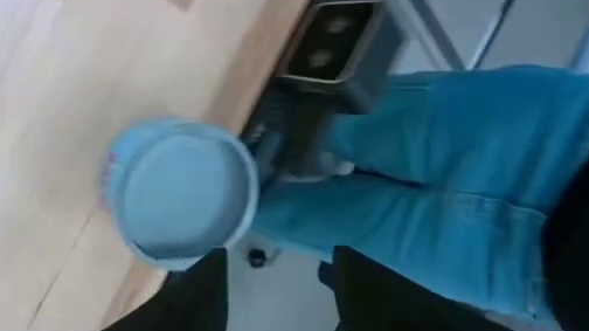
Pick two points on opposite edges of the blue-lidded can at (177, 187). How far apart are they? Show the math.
Actual size: about 6.2 cm
Endpoints: (115, 220), (248, 152)
Apparent size = sqrt((248 - 115)^2 + (220 - 152)^2) = 149 px
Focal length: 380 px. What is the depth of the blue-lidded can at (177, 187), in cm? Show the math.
Depth = focal length * actual size / apparent size = 380 * 6.2 / 149 = 15.8 cm
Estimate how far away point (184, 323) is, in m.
0.063
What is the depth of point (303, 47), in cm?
18.3
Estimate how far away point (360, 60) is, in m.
0.159
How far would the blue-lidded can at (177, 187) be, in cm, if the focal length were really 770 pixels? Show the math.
Depth = focal length * actual size / apparent size = 770 * 6.2 / 149 = 32.0 cm
